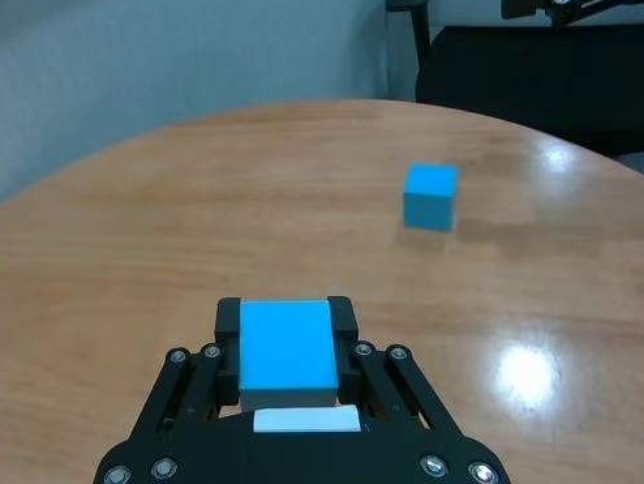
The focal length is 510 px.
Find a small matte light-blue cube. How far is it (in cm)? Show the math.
Pixel: (430, 187)
Edges: (426, 228), (432, 164)
Span in the image = sqrt((432 - 426)**2 + (228 - 164)**2) = 64 px
True span ~ 4.1 cm
Distance = focal length * true span / span in the image = 510 * 4.1 / 64 = 32.7 cm
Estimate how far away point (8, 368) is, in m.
0.311
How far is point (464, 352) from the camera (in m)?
0.261
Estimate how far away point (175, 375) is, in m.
0.140
